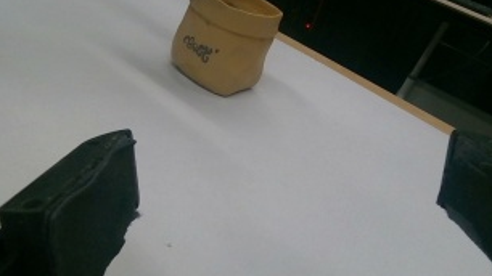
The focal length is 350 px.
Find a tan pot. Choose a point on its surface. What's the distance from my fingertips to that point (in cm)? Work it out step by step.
Where the fingertips would meet: at (287, 142), depth ≈ 11.2 cm
Tan pot: at (227, 40), depth ≈ 27.8 cm
Forward = object depth - fingertip depth = 27.8 - 11.2 = 16.6 cm
Right of the fingertips ≈ -3.4 cm
Down from the fingertips ≈ -7.1 cm
Distance = √(forward² + right² + down²) = √(16.6² + (-3.4)² + (-7.1)²) = 18.4 cm
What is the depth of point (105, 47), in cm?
31.2
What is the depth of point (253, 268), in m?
0.17
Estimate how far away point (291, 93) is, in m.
0.36
